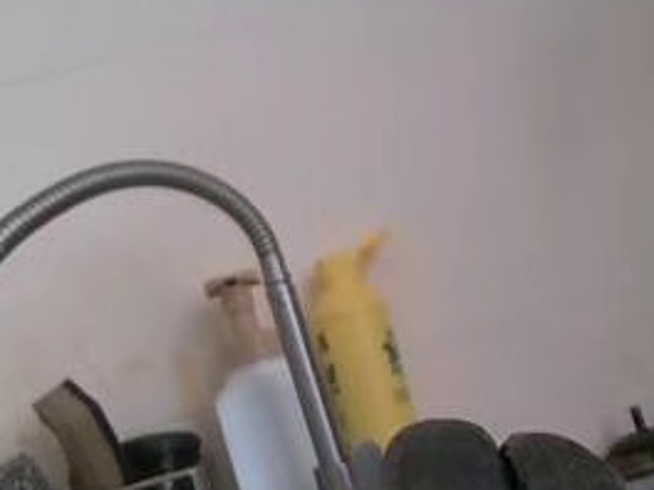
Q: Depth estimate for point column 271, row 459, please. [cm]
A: 57
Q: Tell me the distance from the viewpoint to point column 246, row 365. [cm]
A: 59
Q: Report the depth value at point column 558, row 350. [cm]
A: 65
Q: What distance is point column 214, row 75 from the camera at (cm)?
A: 66
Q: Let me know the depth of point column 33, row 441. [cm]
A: 61
